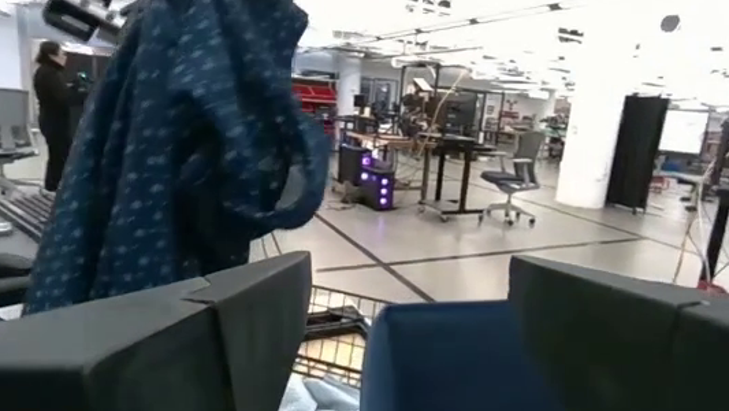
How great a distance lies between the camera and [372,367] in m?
0.387

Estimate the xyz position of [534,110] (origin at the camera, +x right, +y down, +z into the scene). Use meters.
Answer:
(2.132, -1.194, 5.514)

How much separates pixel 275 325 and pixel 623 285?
61 mm

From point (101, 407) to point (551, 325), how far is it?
7.2 centimetres

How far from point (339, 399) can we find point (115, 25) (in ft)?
1.578

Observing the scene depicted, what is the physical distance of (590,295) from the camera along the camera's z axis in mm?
72

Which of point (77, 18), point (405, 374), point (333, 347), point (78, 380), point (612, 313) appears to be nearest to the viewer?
point (78, 380)

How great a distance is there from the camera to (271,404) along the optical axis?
0.274 ft

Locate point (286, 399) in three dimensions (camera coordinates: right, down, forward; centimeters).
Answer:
(-9.9, 24.5, 56.7)

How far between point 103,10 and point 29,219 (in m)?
1.011

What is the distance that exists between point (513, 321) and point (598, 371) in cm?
43.7

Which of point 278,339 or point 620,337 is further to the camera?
point 278,339

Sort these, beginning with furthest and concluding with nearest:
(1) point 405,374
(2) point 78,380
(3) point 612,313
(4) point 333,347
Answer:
(4) point 333,347
(1) point 405,374
(3) point 612,313
(2) point 78,380

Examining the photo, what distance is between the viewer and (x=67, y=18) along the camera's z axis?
0.373 metres

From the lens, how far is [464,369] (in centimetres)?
47.8

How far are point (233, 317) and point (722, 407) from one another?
0.063 m

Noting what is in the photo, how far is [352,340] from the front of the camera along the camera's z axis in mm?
868

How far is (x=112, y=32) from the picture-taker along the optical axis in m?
0.393

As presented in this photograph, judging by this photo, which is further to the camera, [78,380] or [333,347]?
[333,347]

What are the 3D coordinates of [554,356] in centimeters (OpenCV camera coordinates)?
(3.6, 2.8, 8.3)

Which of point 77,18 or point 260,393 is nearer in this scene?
point 260,393

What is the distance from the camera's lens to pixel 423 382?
0.477 meters

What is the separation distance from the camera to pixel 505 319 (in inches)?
18.69
